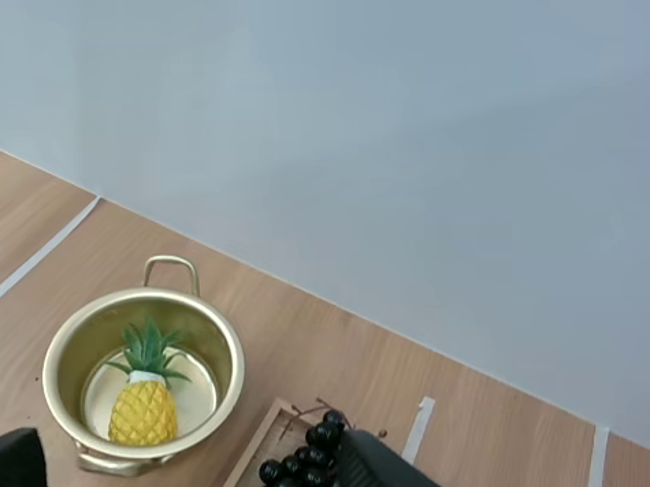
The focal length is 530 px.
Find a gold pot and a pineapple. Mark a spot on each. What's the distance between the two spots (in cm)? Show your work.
Gold pot: at (80, 386), depth ≈ 49.0 cm
Pineapple: at (144, 411), depth ≈ 43.5 cm
Offset across the image ≈ 7.2 cm
Depth offset = 49.0 - 43.5 = 5.5 cm
Total distance = √(offset across the image² + depth offset²) = √(7.2² + 5.5²) = 9.1 cm
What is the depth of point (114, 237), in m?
0.629
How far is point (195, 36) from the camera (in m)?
0.434
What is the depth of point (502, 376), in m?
0.546
